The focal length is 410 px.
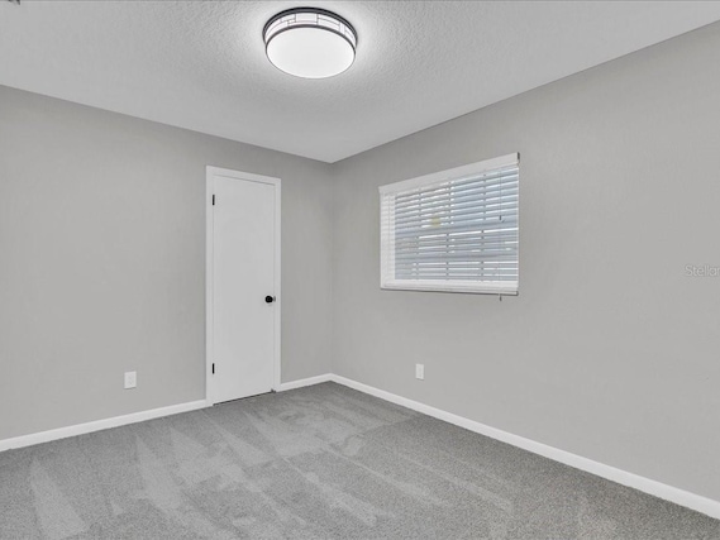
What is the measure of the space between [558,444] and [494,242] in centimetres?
139

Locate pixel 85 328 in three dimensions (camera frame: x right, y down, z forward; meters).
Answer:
(-2.03, 0.43, 2.92)

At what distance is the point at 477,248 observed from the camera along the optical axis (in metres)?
3.09

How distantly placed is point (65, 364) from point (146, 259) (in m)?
0.94

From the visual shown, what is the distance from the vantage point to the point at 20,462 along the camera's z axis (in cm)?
243

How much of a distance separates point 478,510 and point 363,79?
2.54 meters

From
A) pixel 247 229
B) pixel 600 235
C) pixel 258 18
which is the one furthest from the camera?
pixel 247 229

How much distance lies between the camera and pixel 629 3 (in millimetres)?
1921

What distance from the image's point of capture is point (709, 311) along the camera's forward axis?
6.83 ft

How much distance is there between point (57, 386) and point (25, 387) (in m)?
0.18

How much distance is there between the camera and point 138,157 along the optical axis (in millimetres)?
3179

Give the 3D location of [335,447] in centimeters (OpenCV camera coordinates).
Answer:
(-17, 121, 277)

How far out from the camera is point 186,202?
3.44 metres

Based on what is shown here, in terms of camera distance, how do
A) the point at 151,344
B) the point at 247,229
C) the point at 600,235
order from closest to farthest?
the point at 600,235, the point at 151,344, the point at 247,229

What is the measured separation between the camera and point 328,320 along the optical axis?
4474 millimetres

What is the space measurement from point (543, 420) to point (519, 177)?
1.63 meters

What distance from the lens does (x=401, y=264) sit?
3756 mm

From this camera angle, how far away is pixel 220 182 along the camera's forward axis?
365 centimetres

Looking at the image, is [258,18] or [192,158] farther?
[192,158]

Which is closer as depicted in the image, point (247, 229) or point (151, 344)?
point (151, 344)

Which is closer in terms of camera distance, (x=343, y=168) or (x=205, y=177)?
(x=205, y=177)

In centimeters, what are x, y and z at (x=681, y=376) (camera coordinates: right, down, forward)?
(165, 55, 216)

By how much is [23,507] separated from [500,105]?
3721mm
